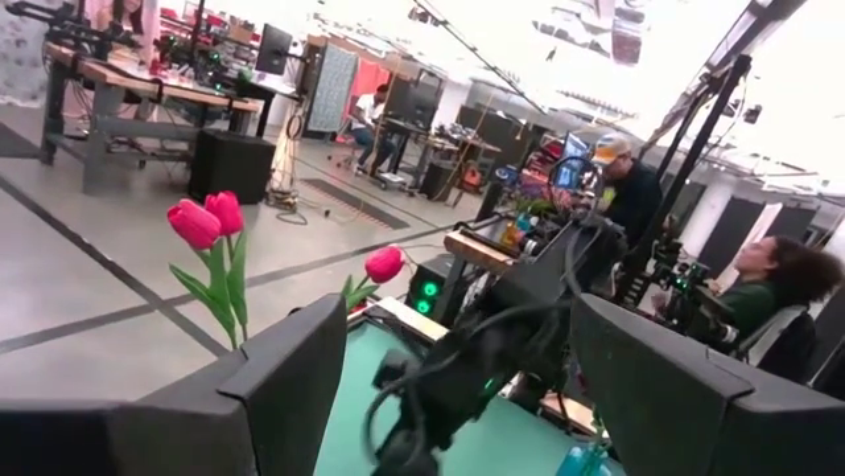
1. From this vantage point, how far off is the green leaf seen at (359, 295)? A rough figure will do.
about 49 centimeters
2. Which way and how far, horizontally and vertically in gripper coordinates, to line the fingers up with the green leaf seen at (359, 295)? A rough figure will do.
left by 9 centimeters, down by 17 centimeters
